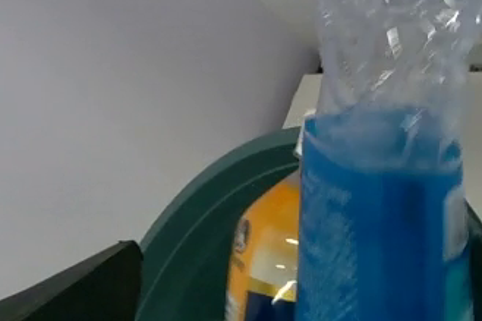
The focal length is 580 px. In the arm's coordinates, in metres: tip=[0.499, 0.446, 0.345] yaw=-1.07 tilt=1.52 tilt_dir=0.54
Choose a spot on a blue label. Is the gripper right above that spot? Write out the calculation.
Blue label: pixel (388, 263)
Where the gripper would land: (315, 258)
Offset right in the picture ≈ 0.022 m
Offset up in the picture ≈ -0.008 m
Picture right, in the arm's axes = (cos(yaw), sin(yaw)) = (cos(-1.07), sin(-1.07)) = (0.480, -0.877)
Picture up, in the arm's axes = (-sin(yaw), cos(yaw)) = (0.877, 0.480)
Move = offset right × picture right + offset up × picture up = 0.022 × (0.480, -0.877) + (-0.008) × (0.877, 0.480) = (0.004, -0.023) m
Target = tip + move = (0.499, 0.446) + (0.004, -0.023) = (0.503, 0.423) m
Length of the move = √(0.004² + (-0.023)²) = 0.023 m
Lined up (within 0.02 m)? 0.023 ≥ 0.02, so no
